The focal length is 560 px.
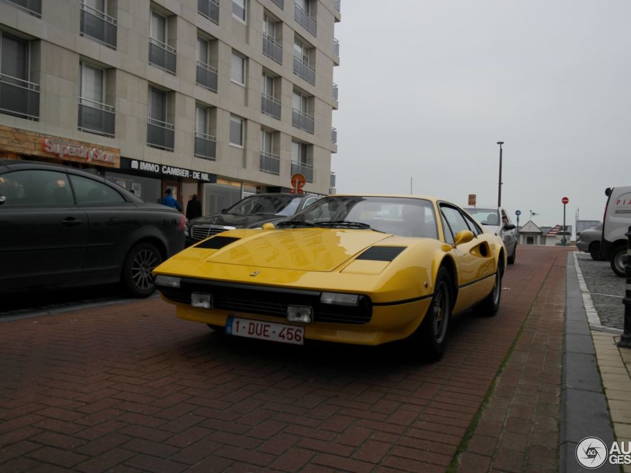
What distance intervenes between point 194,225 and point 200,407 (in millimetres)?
7845

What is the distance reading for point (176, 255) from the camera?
4720mm

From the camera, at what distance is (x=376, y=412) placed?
11.2 feet

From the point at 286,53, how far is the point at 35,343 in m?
28.1

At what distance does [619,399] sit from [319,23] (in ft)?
112

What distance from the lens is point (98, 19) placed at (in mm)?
18492

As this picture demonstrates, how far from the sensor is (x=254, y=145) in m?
27.8

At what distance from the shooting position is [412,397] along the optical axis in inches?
147

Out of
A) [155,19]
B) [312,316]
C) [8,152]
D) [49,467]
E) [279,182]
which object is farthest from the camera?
[279,182]

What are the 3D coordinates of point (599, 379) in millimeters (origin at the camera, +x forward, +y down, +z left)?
(4041, 1020, -2022)

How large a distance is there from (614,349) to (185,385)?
3705 millimetres

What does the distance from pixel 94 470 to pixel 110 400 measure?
0.93m

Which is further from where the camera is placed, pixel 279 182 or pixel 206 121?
pixel 279 182

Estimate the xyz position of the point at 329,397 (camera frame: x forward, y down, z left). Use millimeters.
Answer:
(3648, 1046, -89)

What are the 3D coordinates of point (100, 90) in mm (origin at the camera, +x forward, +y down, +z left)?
(18989, -4989, 7342)

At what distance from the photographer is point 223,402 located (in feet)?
11.3

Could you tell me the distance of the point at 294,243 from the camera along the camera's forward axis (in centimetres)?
465

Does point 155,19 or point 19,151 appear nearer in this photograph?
point 19,151

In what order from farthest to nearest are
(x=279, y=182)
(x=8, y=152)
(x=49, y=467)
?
1. (x=279, y=182)
2. (x=8, y=152)
3. (x=49, y=467)

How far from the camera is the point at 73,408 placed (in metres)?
3.24

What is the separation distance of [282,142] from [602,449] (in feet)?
94.0

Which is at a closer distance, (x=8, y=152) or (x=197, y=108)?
(x=8, y=152)

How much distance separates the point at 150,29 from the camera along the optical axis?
21.3 meters
